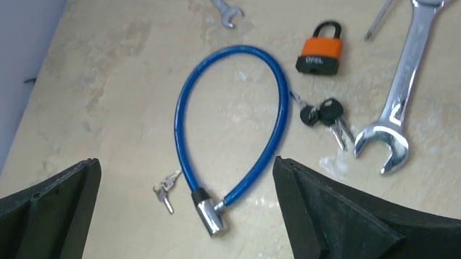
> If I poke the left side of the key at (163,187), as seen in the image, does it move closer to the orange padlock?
Yes.
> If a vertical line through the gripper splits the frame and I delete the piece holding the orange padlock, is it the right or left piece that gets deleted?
Right.
